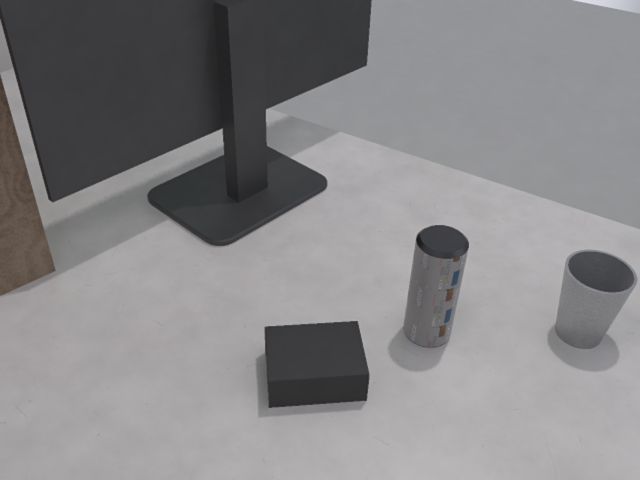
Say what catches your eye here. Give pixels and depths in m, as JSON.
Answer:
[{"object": "monitor", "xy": [177, 93], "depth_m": 0.797}, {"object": "can", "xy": [435, 285], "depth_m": 0.675}]

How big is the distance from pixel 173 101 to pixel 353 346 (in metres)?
0.363

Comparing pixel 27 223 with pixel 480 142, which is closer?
pixel 27 223

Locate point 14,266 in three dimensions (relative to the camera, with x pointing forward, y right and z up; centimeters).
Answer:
(77.6, -35.3, -3.1)

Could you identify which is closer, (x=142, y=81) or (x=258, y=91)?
(x=142, y=81)

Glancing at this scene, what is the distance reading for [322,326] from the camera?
0.700 m

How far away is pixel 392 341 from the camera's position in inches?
29.16

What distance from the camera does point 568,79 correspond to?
3584 mm

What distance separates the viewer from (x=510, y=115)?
323.5 cm

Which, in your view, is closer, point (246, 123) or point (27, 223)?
point (27, 223)

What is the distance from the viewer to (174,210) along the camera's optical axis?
35.75 inches

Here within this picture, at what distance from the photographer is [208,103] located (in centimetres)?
84.0

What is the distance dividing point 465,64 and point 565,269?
3208 millimetres

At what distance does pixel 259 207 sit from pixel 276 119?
276 millimetres

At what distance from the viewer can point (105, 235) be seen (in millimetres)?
877

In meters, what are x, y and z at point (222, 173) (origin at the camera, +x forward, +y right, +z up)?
(0.985, -0.143, 0.098)

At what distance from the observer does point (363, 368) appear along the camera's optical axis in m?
0.656

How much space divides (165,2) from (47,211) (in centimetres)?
35.3
